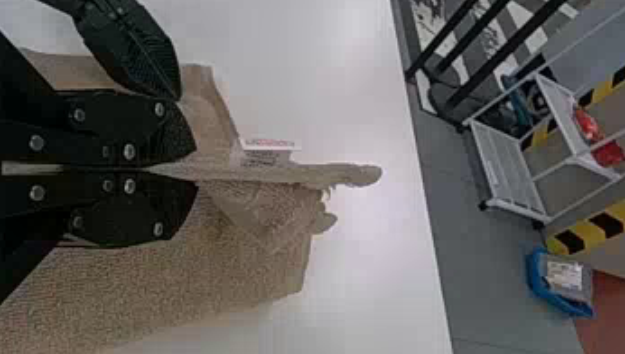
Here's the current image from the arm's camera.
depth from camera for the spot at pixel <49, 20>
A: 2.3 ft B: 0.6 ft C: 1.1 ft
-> C
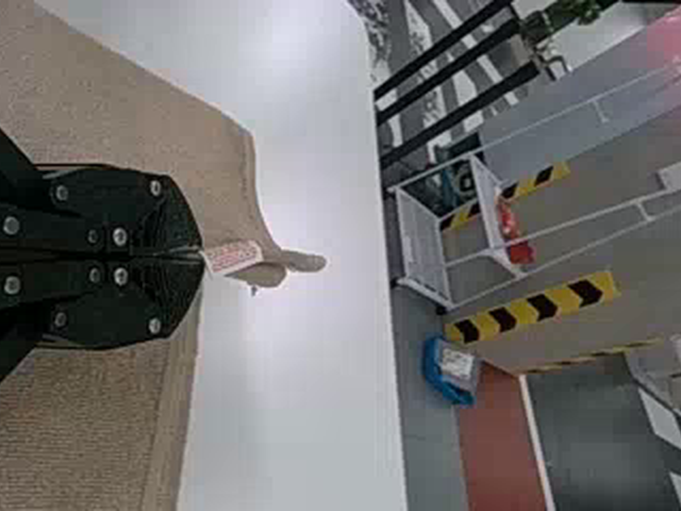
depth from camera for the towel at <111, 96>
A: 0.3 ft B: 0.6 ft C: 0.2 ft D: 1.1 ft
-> D
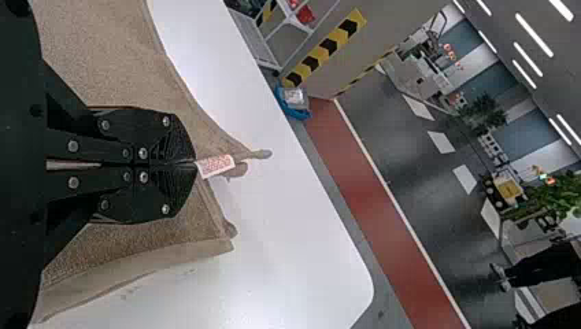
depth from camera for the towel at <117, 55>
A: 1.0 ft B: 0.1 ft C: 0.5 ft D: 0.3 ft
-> A
